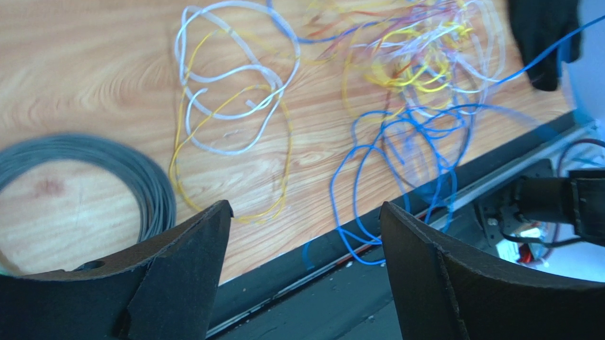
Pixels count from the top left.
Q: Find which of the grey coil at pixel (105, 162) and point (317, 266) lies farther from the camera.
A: Of the pair the grey coil at pixel (105, 162) and point (317, 266), the one farther out is point (317, 266).
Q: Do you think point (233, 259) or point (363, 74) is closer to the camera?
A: Comparing how far point (233, 259) and point (363, 74) are from the camera, the nearer is point (233, 259).
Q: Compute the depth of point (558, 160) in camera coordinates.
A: Looking through the camera, point (558, 160) is about 51.7 cm away.
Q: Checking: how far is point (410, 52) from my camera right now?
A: Measured from the camera, point (410, 52) is 35.6 cm away.
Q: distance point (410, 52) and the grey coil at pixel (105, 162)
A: The distance of point (410, 52) from the grey coil at pixel (105, 162) is about 32.6 cm.
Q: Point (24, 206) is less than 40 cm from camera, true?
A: Yep
